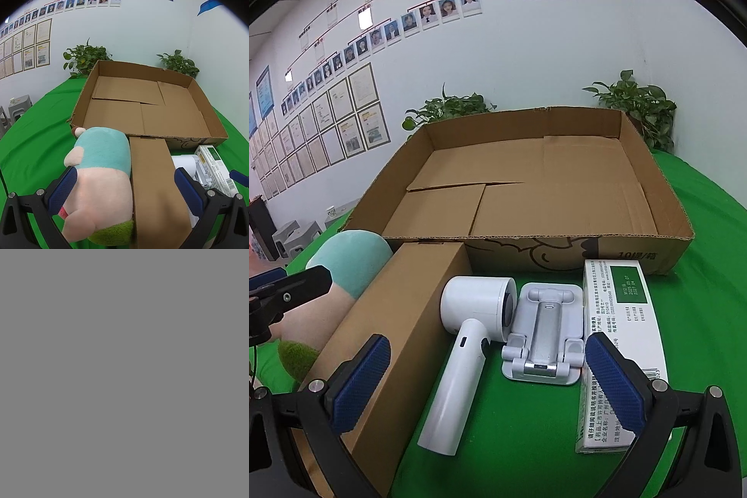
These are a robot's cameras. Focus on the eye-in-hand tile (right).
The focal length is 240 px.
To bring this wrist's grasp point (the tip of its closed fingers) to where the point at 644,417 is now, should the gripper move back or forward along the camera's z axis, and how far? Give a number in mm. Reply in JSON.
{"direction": "back", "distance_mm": 76}

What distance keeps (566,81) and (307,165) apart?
2.338m

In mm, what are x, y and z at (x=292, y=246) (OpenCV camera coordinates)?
(-2022, -64, 1693)

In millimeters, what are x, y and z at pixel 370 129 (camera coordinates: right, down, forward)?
(-901, -891, 1387)

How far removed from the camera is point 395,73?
1.130 meters

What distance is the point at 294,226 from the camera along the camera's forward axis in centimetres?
215.7

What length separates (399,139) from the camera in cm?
140.6

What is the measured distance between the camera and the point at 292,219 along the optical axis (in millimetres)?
2186

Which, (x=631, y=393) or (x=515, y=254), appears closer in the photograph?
(x=631, y=393)

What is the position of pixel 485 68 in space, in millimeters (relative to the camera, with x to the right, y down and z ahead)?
(-52, -1027, 1058)

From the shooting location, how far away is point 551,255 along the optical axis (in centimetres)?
22.7

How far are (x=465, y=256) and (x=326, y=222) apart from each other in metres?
1.826

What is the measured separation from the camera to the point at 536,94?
1106mm

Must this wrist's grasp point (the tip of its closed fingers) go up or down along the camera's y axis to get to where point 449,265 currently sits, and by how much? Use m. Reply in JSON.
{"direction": "up", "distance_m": 0.031}

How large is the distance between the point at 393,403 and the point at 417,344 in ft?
0.157

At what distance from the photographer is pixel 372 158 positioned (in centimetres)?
152.4

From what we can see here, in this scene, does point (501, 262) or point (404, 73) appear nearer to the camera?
point (501, 262)

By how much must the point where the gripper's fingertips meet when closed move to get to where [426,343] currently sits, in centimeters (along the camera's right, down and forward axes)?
(-4.8, 2.7, 4.0)

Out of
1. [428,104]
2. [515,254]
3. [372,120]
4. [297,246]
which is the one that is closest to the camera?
[515,254]

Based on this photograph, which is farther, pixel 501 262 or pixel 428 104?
pixel 428 104

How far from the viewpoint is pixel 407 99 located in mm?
1232

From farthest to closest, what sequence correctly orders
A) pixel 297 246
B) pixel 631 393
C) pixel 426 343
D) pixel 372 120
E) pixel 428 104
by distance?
pixel 297 246, pixel 372 120, pixel 428 104, pixel 426 343, pixel 631 393

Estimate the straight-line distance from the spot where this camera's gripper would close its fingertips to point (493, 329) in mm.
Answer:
51

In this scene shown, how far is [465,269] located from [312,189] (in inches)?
99.35

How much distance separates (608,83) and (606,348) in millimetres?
1419

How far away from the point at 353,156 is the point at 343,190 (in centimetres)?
37.4

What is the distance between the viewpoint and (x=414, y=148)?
0.424 metres
